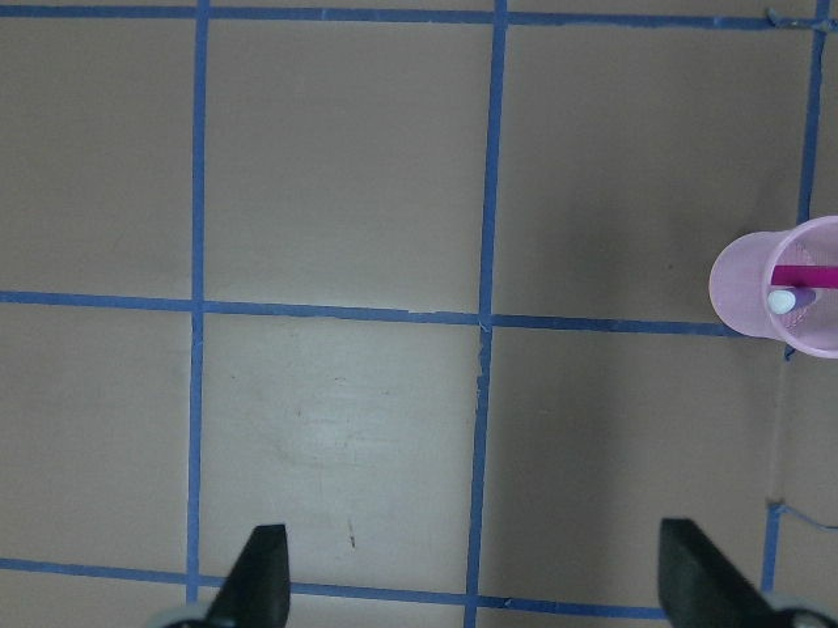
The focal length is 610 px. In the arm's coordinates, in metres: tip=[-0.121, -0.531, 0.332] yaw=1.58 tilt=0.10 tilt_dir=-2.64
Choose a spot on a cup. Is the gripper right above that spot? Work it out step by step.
Cup: pixel (741, 293)
Where the gripper would land: (461, 376)
Offset right in the image ≈ 0.195 m
Offset up in the image ≈ 0.063 m
Image right, in the arm's axes = (cos(yaw), sin(yaw)) = (cos(1.58), sin(1.58)) = (-0.009, 1.000)
Image up, in the arm's axes = (-sin(yaw), cos(yaw)) = (-1.000, -0.009)
Move = offset right × image right + offset up × image up = 0.195 × (-0.009, 1.000) + 0.063 × (-1.000, -0.009) = (-0.065, 0.194) m
New position = tip + move = (-0.121, -0.531) + (-0.065, 0.194) = (-0.186, -0.337) m
Distance to move = √((-0.065)² + 0.194²) = 0.205 m
Lined up (within 0.02 m)? 0.205 ≥ 0.02, so no
